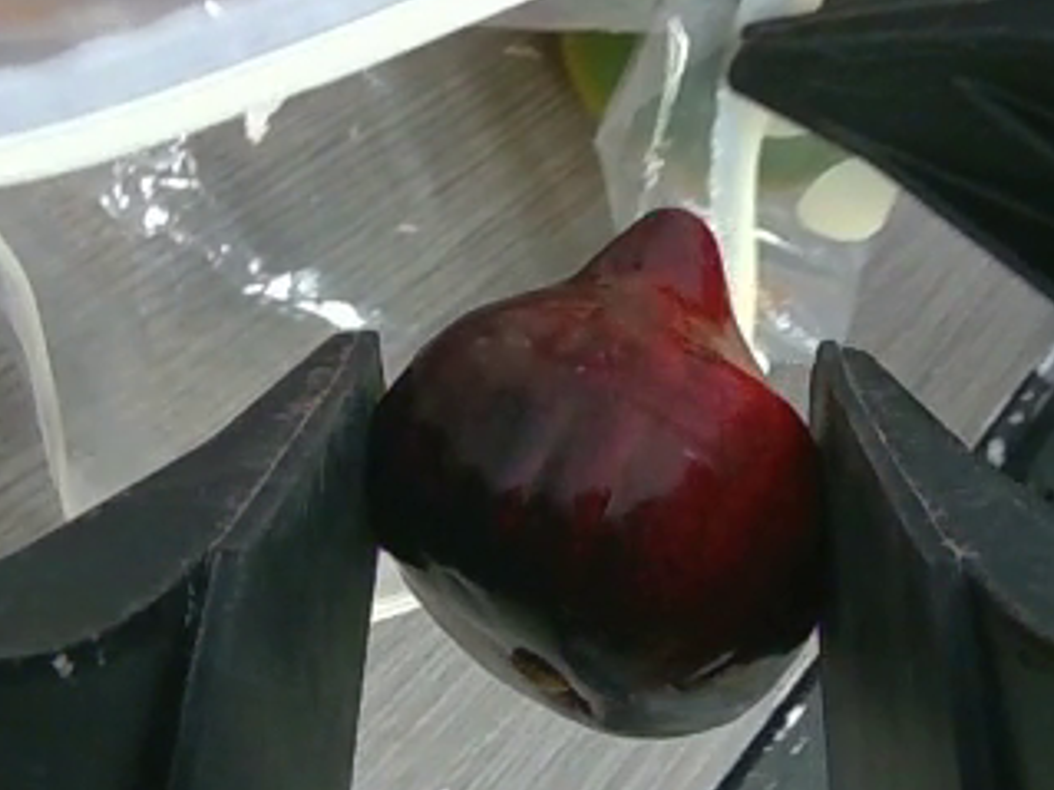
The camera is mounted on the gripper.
**Question:** Find the true width of the red fruit located at [593, 480]. I need it in centimeters. Round it. Digits only.
**Answer:** 4

**Question:** I want to know how far the red fruit located at [593, 480] is from the camera. I need it in centimeters. Round it. Digits only.
**Answer:** 12

